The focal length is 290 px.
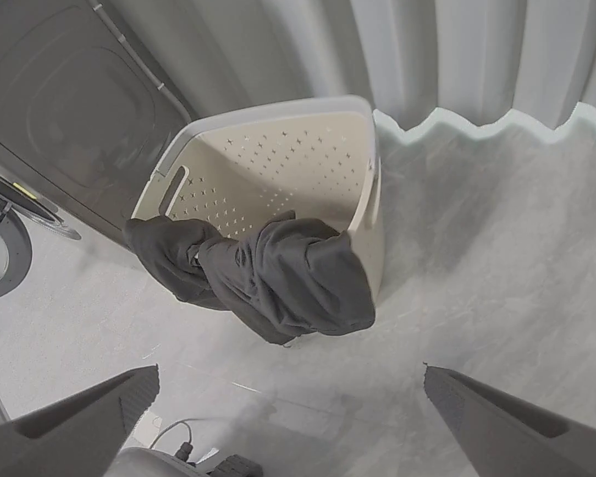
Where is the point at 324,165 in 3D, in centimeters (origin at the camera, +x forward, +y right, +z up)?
(53.1, 5.0, 13.9)

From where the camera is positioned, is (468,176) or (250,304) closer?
(250,304)

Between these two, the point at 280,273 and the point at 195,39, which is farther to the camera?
the point at 195,39

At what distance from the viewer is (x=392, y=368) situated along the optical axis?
518 mm

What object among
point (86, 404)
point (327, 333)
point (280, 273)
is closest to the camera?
point (86, 404)

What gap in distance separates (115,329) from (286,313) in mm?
769

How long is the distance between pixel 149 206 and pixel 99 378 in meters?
0.697

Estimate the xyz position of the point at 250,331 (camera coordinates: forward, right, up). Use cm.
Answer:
(65.9, -11.0, -22.2)

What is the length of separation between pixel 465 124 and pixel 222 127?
654 millimetres

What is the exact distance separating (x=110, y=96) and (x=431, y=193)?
30.86 inches

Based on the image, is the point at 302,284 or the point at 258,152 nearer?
the point at 302,284

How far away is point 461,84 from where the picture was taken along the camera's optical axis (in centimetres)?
60.7

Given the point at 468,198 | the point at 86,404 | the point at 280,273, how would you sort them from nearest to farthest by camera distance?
the point at 86,404 < the point at 280,273 < the point at 468,198

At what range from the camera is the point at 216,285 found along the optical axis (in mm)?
395

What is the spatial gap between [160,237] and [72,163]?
301 millimetres

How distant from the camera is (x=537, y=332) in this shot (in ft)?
1.448

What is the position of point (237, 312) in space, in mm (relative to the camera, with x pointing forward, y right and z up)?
(467, -101, -125)

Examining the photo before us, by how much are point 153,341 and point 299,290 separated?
641 mm

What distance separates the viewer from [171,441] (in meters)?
0.589

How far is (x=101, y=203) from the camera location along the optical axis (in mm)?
535

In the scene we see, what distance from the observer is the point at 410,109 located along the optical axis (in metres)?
0.697

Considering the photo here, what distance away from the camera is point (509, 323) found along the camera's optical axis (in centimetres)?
47.2

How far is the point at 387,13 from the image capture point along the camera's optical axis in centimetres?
48.4
